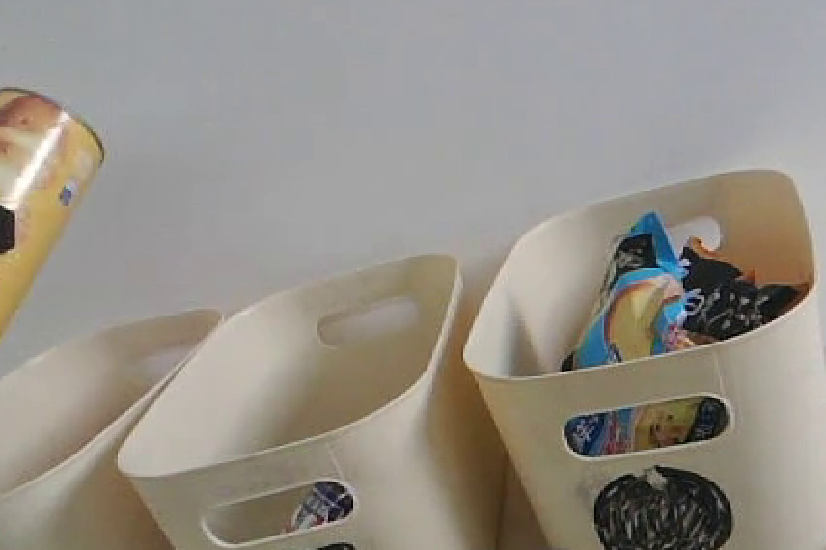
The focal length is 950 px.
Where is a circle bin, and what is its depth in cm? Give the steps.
Position in the image: (740, 504)
Edges: (501, 428), (823, 357)
Size in the image = sqrt((823 - 501)^2 + (428 - 357)^2) = 330 px
Physical size ≈ 15.8 cm
Depth = focal length * physical size / size in the image = 950 * 15.8 / 330 = 45.5 cm
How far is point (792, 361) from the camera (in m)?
0.433
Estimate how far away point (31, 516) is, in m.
0.516
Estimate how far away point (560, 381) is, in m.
0.437
